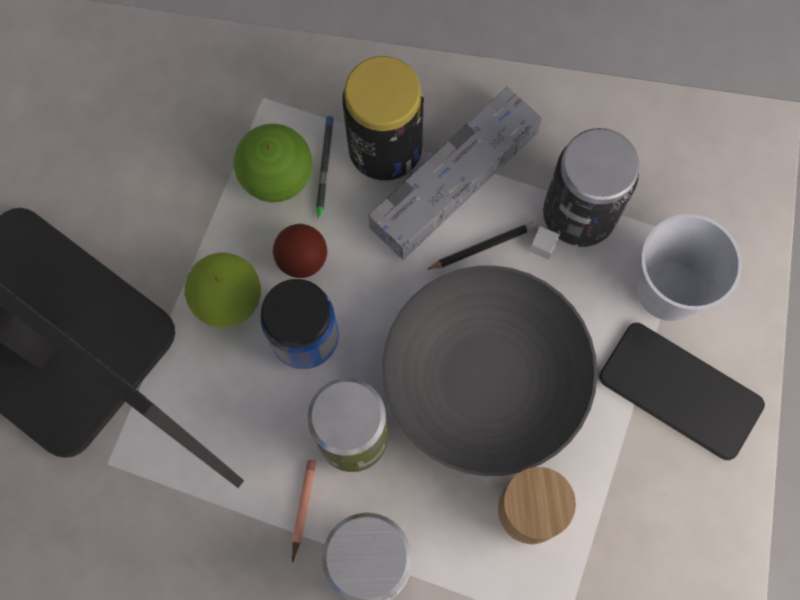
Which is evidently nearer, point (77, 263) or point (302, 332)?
point (302, 332)

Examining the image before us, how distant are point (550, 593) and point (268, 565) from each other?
0.259m

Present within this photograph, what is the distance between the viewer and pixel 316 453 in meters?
1.066

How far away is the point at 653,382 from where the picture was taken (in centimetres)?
107.4

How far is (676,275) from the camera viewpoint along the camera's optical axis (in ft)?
3.632

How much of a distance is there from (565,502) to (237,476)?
290mm

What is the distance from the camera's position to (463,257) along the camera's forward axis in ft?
3.645

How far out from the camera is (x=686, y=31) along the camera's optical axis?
1936 millimetres

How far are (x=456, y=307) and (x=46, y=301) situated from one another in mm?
397

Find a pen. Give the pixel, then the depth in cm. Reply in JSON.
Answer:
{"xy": [303, 506], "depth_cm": 104.4}

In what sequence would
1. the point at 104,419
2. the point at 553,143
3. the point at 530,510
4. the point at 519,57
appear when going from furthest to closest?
the point at 519,57, the point at 553,143, the point at 104,419, the point at 530,510

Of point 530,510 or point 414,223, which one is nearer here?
point 530,510

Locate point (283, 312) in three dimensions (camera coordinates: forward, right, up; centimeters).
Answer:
(100.6, -10.3, -1.1)

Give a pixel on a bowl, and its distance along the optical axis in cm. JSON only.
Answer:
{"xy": [489, 370], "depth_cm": 108.3}

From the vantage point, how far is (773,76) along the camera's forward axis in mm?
1912

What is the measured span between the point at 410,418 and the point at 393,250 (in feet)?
0.568

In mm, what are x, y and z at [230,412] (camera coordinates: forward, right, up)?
(1077, -161, -107)

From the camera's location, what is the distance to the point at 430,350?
3.559 ft

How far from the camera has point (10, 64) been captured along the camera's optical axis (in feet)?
3.862
